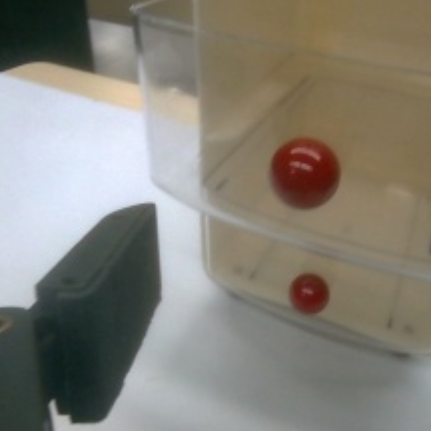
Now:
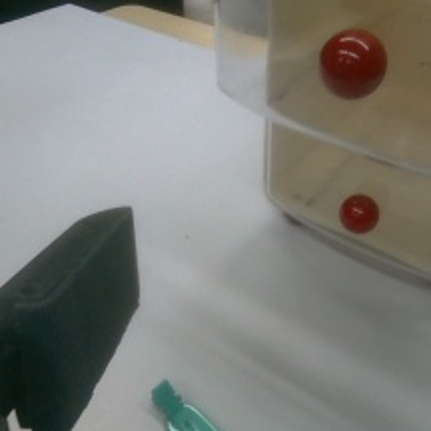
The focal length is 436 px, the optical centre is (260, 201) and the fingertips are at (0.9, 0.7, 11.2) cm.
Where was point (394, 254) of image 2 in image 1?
[346, 324]
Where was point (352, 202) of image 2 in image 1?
[301, 282]
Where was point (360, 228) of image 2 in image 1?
[311, 309]
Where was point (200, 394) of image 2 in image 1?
out of view
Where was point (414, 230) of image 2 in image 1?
[362, 298]
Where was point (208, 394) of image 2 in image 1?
out of view
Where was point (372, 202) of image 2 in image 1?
[321, 281]
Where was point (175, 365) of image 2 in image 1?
out of view
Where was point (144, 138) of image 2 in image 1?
[64, 214]
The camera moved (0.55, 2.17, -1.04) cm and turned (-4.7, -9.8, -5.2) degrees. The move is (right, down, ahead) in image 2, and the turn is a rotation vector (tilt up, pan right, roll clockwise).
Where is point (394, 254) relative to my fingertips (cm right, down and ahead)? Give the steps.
In image 1: (346, 324)
Lens distortion: small
With the camera's turn undone = (346, 324) rotated by (4.7, 9.8, 5.2) degrees = (414, 302)
Parallax in y = 302 - 254 = 48 px
Pixels from centre = 302 - 201 = 101 px
Depth = (focal length × move down - pixels from centre × move ahead) / parallax = (436 × 2.17 - 101 × (-1.04)) / 48 = (946.12 - (-105.04)) / 48 = 1051.16 / 48 = 21.9 cm
Right of the camera = (x - centre x) × depth / focal length = (394 - 260) × 21.9 / 436 = 6.7 cm
Down from the camera = (y - centre y) × depth / focal length = (254 - 201) × 21.9 / 436 = 2.7 cm
From the fingertips = (right, down, depth) - fingertips = (6.7, 2.7, 21.9) - (0.9, 0.7, 11.2) = (5.8, 2.0, 10.7) cm
Between the fingers? no
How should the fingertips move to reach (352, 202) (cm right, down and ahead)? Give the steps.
In image 1: (301, 282)
Lens distortion: small
With the camera's turn undone = (301, 282) rotated by (4.7, 9.8, 5.2) degrees = (371, 254)
Parallax in y = 254 - 202 = 52 px
Pixels from centre = 254 - 201 = 53 px
Depth = (focal length × move down - pixels from centre × move ahead) / parallax = (436 × 2.17 - 53 × (-1.04)) / 52 = (946.12 - (-55.12)) / 52 = 1001.24 / 52 = 19.3 cm
Right of the camera = (x - centre x) × depth / focal length = (352 - 260) × 19.3 / 436 = 4.1 cm
Down from the camera = (y - centre y) × depth / focal length = (202 - 201) × 19.3 / 436 = 0.0 cm
From the fingertips = (right, down, depth) - fingertips = (4.1, 0.0, 19.3) - (0.9, 0.7, 11.2) = (3.2, -0.7, 8.1) cm
Between the fingers? no
